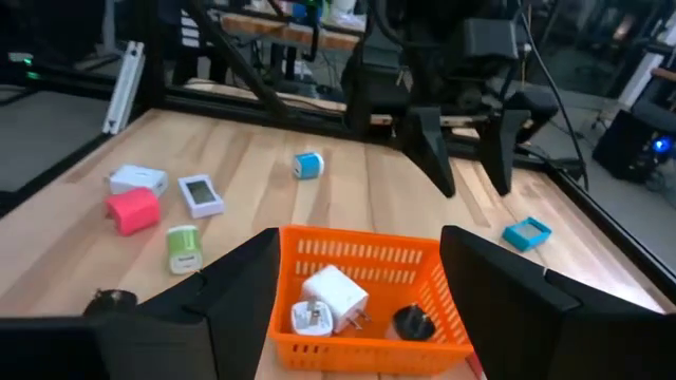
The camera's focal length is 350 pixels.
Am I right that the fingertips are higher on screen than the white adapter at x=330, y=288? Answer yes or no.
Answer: yes
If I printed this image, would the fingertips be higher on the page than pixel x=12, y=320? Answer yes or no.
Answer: yes
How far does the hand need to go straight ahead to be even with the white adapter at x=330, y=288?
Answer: 14.8 centimeters
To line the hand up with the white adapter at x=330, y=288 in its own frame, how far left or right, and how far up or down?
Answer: left: 1.6 centimeters, down: 12.9 centimeters
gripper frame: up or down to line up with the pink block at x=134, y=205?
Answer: down
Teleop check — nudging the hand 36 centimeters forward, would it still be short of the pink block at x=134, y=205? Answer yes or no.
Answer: no
